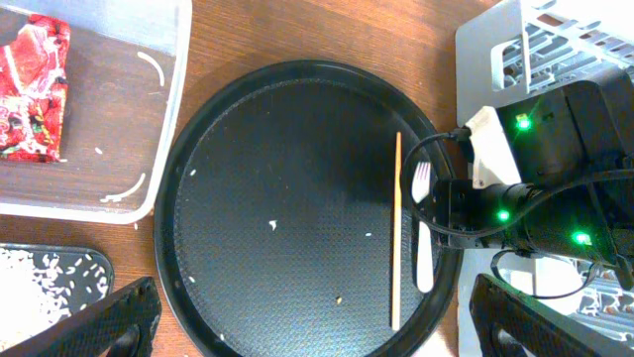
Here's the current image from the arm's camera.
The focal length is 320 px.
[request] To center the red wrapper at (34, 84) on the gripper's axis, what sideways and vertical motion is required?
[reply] Move the gripper 241 mm left and 25 mm up.
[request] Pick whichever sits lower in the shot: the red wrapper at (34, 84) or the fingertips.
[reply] In the shot, the fingertips appear lower than the red wrapper at (34, 84).
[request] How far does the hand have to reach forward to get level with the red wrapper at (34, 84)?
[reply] Approx. 207 mm.
